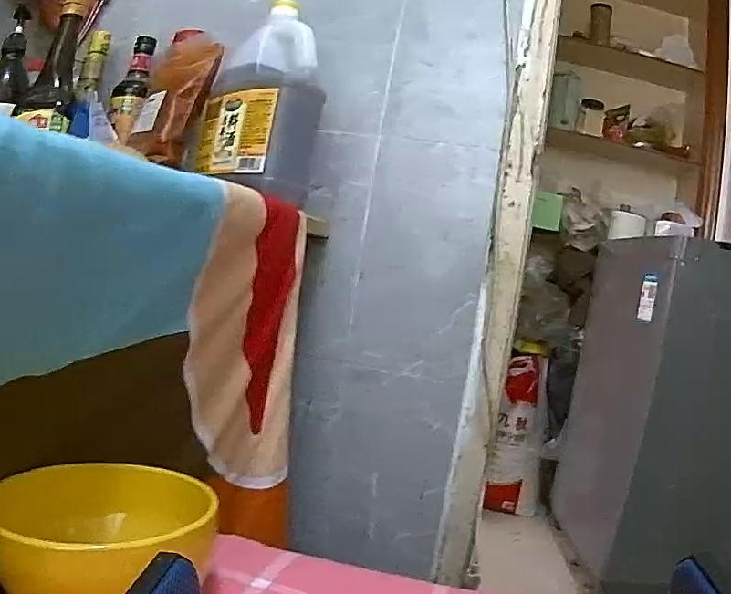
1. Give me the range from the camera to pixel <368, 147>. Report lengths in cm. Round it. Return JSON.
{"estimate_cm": 70}
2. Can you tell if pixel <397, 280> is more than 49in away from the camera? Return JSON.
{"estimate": false}
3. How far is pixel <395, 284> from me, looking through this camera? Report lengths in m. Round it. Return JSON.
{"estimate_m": 0.70}
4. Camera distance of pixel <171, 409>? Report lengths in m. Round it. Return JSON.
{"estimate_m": 0.41}
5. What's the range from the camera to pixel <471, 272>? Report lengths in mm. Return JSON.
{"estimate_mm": 685}
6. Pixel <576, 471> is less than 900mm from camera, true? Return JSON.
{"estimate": false}
